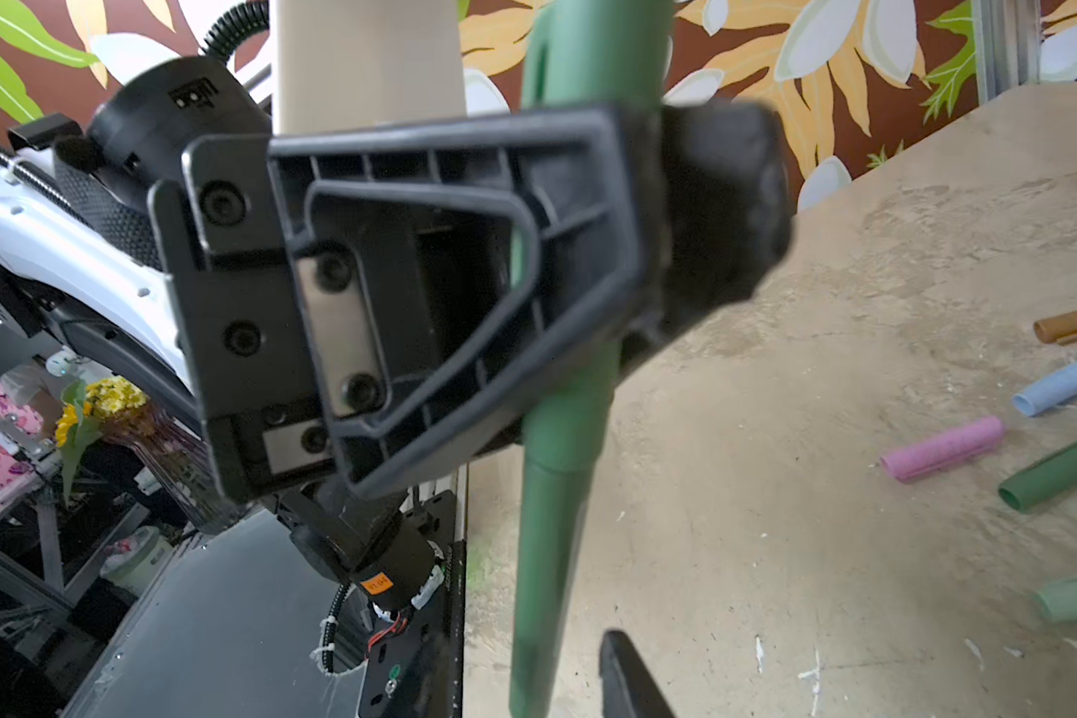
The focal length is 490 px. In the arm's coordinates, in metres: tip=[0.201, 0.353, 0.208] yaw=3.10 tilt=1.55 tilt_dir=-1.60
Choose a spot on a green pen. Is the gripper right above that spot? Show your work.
Green pen: at (559, 512)
Going straight down, the gripper lands at: (518, 666)
Error right in the picture ≈ 0.023 m
Error up in the picture ≈ -0.001 m
Picture right, in the arm's axes = (cos(yaw), sin(yaw)) = (cos(3.10), sin(3.10)) = (-0.999, 0.042)
Picture up, in the arm's axes = (-sin(yaw), cos(yaw)) = (-0.042, -0.999)
Move = error right × picture right + error up × picture up = 0.023 × (-0.999, 0.042) + (-0.001) × (-0.042, -0.999) = (-0.023, 0.002) m
New position = tip + move = (0.201, 0.353) + (-0.023, 0.002) = (0.178, 0.355) m
Distance to move = √((-0.023)² + 0.002²) = 0.023 m
Lined up (within 0.02 m)? 0.023 ≥ 0.02, so no
